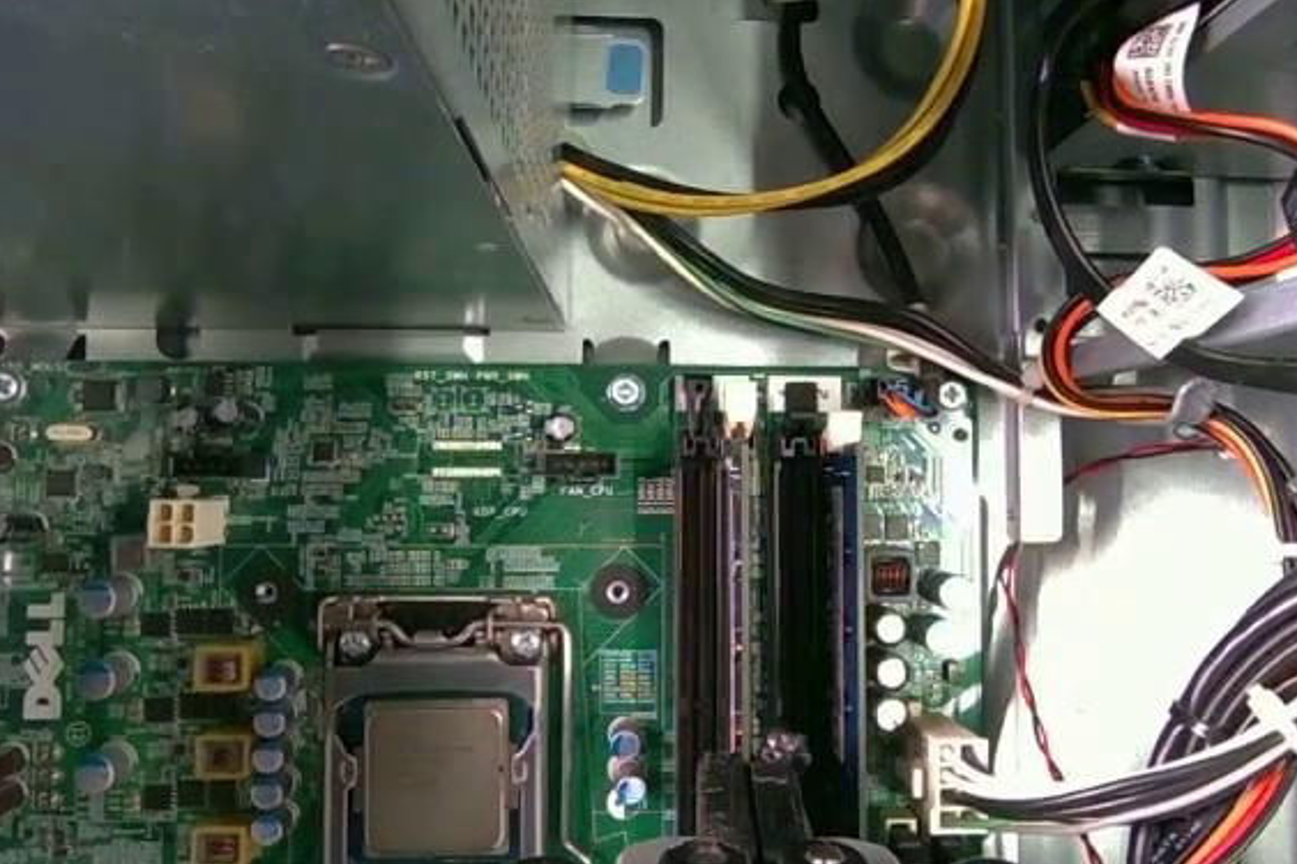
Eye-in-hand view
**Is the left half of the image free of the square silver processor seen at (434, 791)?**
no

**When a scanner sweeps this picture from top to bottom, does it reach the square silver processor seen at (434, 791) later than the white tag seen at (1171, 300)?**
yes

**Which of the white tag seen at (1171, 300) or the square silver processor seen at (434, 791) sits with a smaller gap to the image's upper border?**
the white tag

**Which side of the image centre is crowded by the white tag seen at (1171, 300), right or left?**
right

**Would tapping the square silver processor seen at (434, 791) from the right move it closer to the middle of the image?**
no

